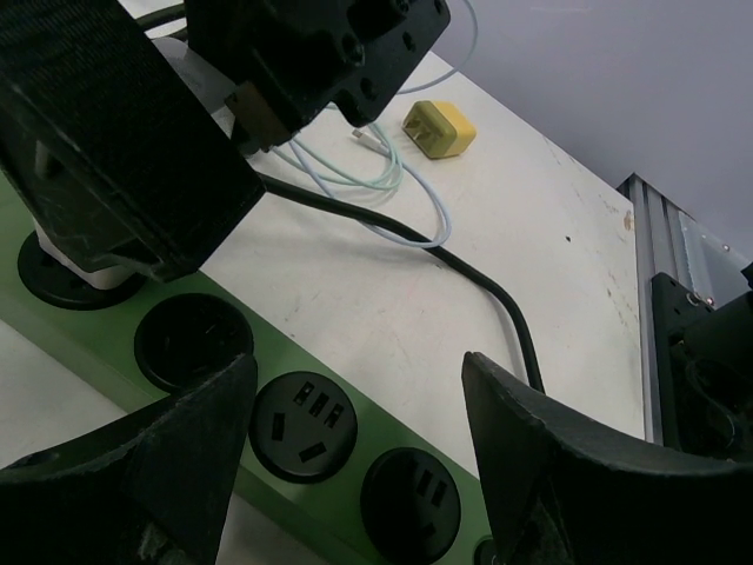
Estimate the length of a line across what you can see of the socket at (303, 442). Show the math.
True size: about 3.7 cm
Edge pixels: (303, 372), (303, 483)
Size in the image = 483 - 372 = 111 px
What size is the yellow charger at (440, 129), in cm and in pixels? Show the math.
True size: about 5.3 cm
Edge pixels: (415, 103), (461, 152)
Size in the image = sqrt((461 - 415)^2 + (152 - 103)^2) = 67 px
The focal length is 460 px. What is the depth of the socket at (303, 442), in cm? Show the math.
Depth = focal length * true size / size in the image = 460 * 3.7 / 111 = 15.3 cm
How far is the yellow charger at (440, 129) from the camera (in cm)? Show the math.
Depth = focal length * true size / size in the image = 460 * 5.3 / 67 = 36.4 cm
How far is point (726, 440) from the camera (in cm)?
29.0
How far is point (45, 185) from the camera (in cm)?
9.4
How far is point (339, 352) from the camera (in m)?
0.214
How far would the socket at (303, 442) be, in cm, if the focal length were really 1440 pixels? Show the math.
Depth = focal length * true size / size in the image = 1440 * 3.7 / 111 = 48.0 cm
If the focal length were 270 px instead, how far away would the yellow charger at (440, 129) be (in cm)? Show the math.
Depth = focal length * true size / size in the image = 270 * 5.3 / 67 = 21.4 cm
